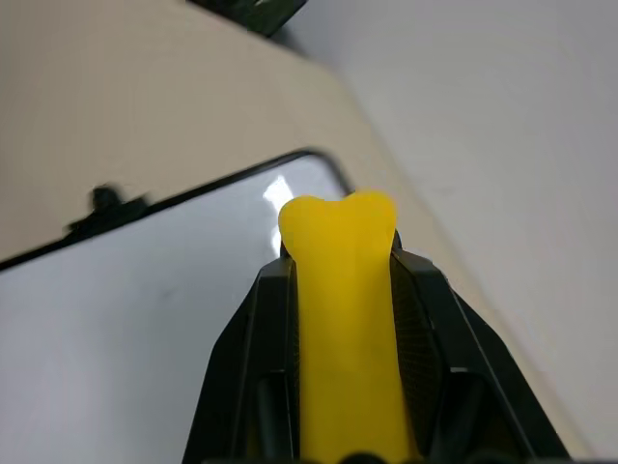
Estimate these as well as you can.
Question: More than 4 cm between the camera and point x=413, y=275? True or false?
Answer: True

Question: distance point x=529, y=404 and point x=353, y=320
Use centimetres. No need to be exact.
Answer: 4 cm

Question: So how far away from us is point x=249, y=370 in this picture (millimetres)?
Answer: 61 mm

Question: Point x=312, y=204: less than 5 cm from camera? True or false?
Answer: False

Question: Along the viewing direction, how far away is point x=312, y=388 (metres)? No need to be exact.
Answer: 0.08 m

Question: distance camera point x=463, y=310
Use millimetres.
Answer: 69 mm

